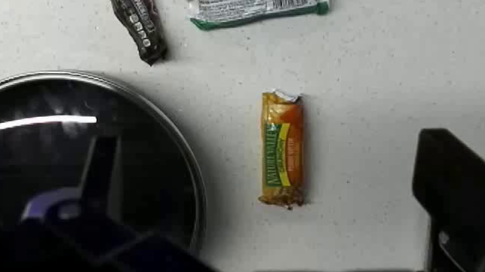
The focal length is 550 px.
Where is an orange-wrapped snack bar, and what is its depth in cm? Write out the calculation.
Location: (282, 111)
Edge pixels: (281, 205), (284, 94)
Span in the image = sqrt((284 - 281)**2 + (205 - 94)**2) = 111 px
Physical span ~ 11.3 cm
Distance = focal length * physical span / span in the image = 550 * 11.3 / 111 = 56.0 cm
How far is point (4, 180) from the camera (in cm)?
57.0
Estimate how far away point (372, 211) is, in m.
0.577
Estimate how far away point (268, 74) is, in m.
0.550
